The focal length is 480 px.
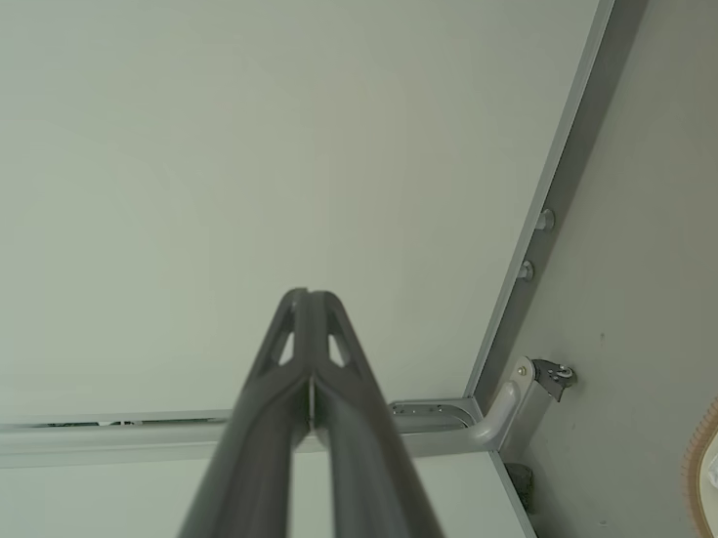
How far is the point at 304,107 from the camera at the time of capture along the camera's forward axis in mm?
574

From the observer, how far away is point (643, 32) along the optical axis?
590 millimetres

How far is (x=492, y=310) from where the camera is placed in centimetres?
81.7

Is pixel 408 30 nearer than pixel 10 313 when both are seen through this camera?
Yes

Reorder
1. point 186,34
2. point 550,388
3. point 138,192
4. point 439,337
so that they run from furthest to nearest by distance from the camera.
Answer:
point 439,337 → point 550,388 → point 138,192 → point 186,34

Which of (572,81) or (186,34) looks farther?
(572,81)

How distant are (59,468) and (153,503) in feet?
0.534

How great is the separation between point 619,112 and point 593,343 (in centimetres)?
30.5

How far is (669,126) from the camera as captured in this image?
1.842 feet

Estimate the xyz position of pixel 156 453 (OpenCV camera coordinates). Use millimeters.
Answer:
(-322, 297, 730)

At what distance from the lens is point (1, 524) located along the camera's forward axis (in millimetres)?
601

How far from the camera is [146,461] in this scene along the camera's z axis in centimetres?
71.4

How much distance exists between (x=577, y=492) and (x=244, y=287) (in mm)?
567

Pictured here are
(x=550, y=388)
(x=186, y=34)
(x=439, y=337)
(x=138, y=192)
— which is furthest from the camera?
(x=439, y=337)

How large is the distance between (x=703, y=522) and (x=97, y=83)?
69.5 cm

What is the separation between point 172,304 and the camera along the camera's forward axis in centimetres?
69.6

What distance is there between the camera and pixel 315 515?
27.53 inches

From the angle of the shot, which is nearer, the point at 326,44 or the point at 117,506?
the point at 326,44

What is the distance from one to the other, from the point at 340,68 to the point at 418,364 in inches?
20.62

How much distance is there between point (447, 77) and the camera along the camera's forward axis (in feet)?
1.910

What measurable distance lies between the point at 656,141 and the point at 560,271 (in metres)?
0.243

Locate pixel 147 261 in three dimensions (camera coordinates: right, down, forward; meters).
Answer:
(-0.300, -0.011, 0.647)

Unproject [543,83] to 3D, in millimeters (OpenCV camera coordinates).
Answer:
(222, -225, 606)
